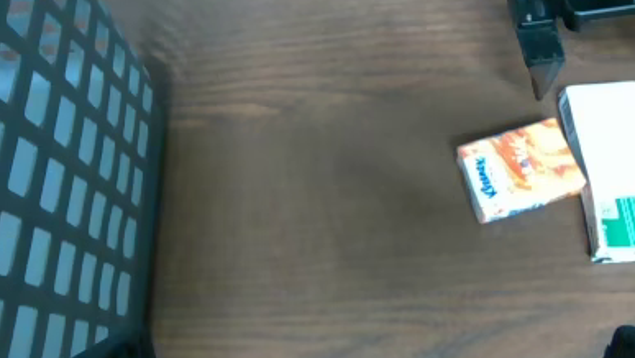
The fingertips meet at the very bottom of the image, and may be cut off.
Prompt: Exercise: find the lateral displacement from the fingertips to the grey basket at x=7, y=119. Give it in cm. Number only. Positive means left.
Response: 16.6

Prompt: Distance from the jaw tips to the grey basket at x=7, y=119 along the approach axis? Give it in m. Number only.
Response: 0.151

